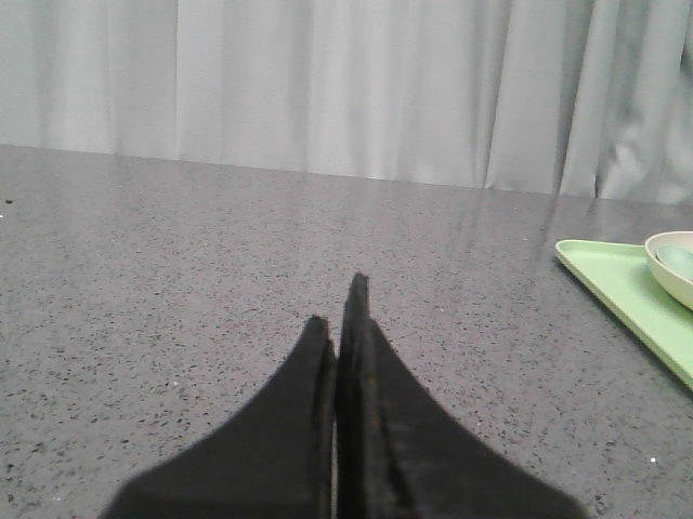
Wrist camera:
Looking at the tray @ <617, 285> and point <619, 492>, what sits nearer the lens is point <619, 492>.
Of point <286, 394> and point <479, 151>, nearest the camera position is point <286, 394>.
The estimated depth of point <513, 398> from the camera is 11.3 inches.
From the look of it, point <676, 359> is 12.5 inches from the camera.
The tray @ <617, 285> lies at a distance from point <283, 64> of about 19.4 inches.
Point <283, 64> appears at a camera distance of 28.1 inches.
